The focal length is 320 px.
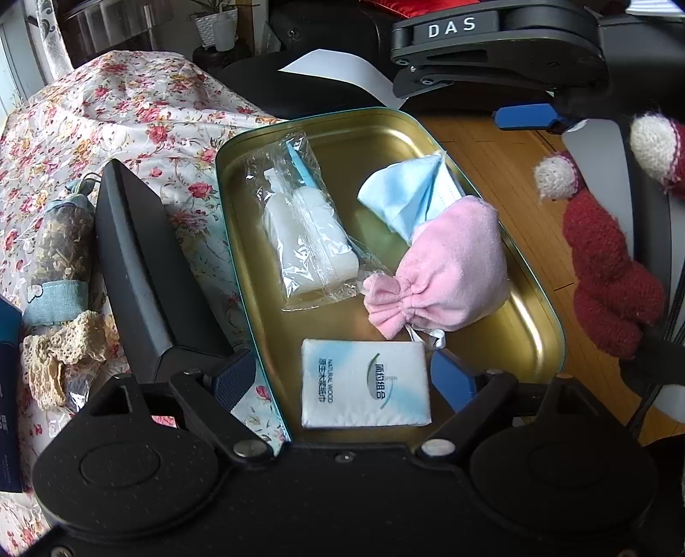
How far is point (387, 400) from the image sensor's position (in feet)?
0.53

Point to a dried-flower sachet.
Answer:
(59, 253)

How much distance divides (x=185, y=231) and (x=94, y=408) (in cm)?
18.4

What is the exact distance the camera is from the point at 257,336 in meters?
0.19

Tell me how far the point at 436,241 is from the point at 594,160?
10.7 centimetres

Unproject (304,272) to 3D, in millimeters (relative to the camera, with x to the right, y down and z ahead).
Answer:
(-25, -4, 200)

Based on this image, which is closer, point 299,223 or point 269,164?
point 299,223

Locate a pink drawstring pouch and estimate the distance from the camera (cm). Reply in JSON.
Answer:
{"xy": [450, 269], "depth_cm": 17.6}

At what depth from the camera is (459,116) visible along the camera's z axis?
101.1cm

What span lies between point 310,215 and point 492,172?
851 millimetres

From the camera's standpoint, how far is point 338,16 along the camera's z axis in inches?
26.29

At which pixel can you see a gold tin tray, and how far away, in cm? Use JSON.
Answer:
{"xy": [531, 325], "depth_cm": 21.6}

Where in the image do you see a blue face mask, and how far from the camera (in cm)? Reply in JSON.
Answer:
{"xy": [407, 193], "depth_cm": 23.7}

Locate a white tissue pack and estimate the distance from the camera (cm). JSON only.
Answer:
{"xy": [365, 382], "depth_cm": 16.5}

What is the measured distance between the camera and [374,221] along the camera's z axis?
0.26 meters

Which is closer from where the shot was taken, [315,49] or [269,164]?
[269,164]

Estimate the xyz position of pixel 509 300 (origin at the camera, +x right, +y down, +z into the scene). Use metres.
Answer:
(0.130, 0.017, 0.228)

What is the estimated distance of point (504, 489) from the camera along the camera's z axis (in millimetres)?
43

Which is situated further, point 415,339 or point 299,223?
point 299,223

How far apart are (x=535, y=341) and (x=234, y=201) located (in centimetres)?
26.1

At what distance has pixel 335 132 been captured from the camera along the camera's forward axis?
0.29 metres

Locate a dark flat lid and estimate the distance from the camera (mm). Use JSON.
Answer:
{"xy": [141, 274], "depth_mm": 133}

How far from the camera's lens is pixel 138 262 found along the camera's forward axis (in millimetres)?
136
